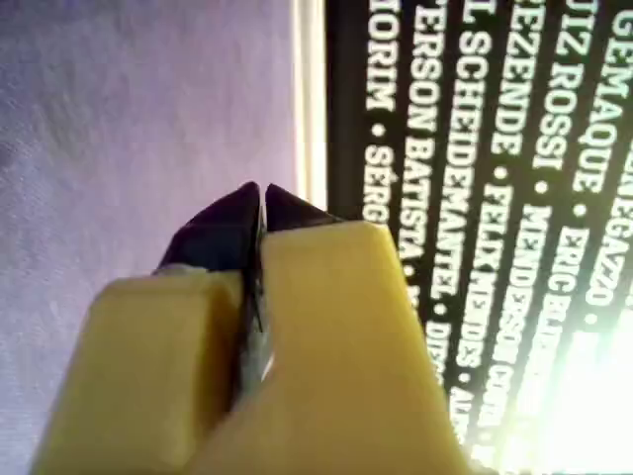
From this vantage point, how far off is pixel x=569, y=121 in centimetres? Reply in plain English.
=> Pixel x=569, y=121 appears at a camera distance of 50.4cm.
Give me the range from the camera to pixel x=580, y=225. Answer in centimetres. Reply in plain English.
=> The estimated depth of pixel x=580, y=225 from the camera is 55.0cm.
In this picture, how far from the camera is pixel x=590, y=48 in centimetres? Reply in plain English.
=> Pixel x=590, y=48 appears at a camera distance of 46.9cm.
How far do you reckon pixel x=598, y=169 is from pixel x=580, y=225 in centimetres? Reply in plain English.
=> The real-world distance between pixel x=598, y=169 and pixel x=580, y=225 is approximately 6.1cm.
